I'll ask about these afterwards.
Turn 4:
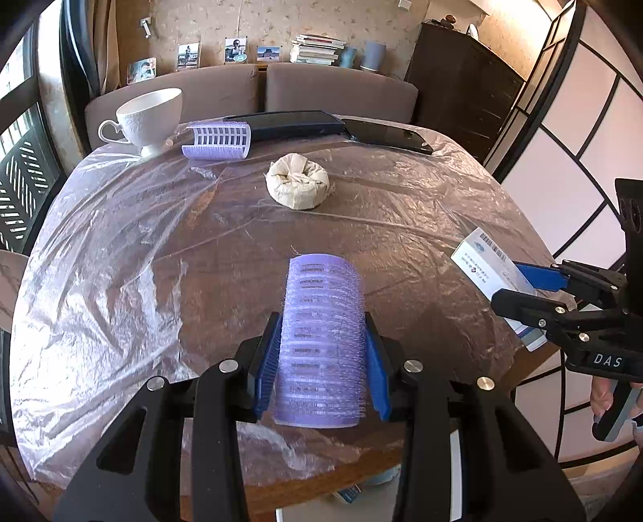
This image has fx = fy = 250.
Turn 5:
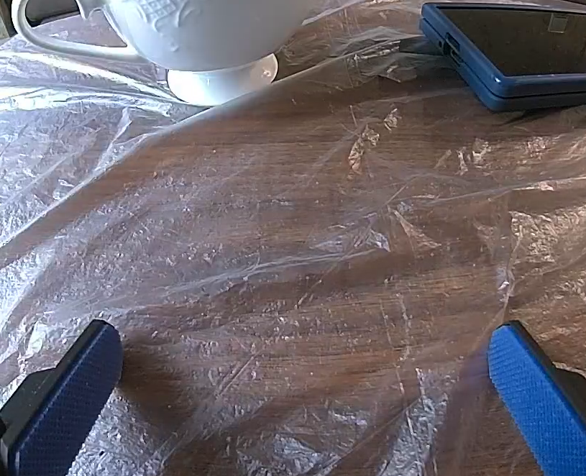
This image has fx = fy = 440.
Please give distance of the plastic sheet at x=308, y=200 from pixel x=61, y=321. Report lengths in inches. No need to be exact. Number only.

3

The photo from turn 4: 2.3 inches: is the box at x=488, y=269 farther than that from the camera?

yes

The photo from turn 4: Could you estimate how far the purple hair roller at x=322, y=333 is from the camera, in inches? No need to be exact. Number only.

3

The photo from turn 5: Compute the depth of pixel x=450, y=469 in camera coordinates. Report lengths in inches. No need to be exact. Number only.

4

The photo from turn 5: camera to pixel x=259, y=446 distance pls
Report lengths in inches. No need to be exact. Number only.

4

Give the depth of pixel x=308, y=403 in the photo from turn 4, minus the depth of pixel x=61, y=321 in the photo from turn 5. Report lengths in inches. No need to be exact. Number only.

-2

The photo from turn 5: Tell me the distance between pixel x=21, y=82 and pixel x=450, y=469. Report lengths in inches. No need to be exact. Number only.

9

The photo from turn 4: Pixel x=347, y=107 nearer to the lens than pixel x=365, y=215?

no

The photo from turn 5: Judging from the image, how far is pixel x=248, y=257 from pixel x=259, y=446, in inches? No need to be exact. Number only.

2

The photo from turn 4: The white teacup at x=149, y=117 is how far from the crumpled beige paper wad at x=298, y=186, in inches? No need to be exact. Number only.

7

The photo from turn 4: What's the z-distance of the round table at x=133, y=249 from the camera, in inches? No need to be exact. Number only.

6

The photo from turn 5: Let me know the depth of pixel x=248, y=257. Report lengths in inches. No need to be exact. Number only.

5

